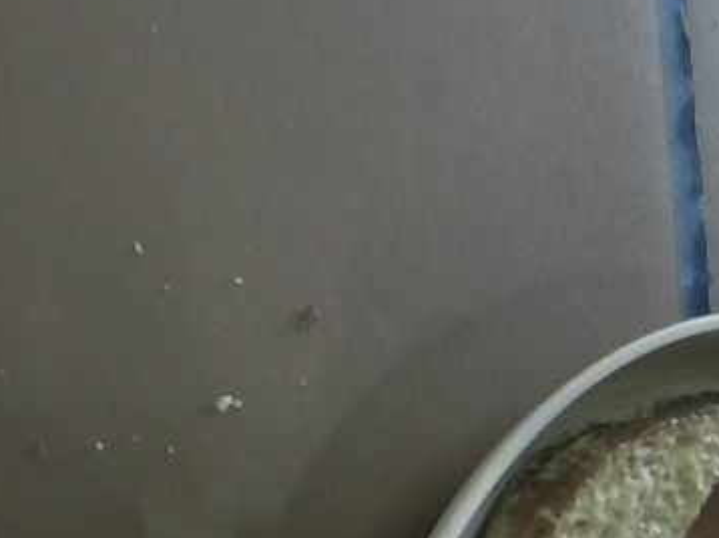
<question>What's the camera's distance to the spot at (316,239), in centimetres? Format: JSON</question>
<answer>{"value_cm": 19.8}</answer>
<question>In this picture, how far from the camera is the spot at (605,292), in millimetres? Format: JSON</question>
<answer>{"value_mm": 231}</answer>
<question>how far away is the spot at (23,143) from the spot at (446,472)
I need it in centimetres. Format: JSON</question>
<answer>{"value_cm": 11.3}</answer>
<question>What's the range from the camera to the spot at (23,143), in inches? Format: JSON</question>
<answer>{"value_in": 6.9}</answer>
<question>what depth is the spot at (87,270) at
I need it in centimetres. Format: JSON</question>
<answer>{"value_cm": 17.8}</answer>
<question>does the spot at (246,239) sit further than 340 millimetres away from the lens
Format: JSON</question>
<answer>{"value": false}</answer>
